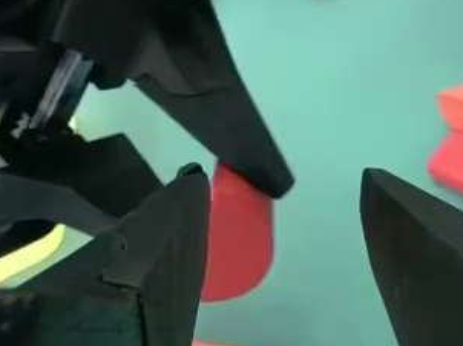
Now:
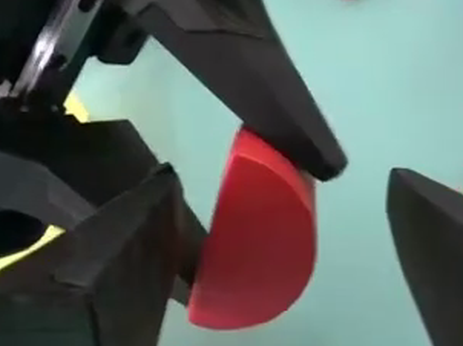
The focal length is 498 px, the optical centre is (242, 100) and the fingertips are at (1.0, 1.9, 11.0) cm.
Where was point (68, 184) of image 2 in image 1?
[87, 200]
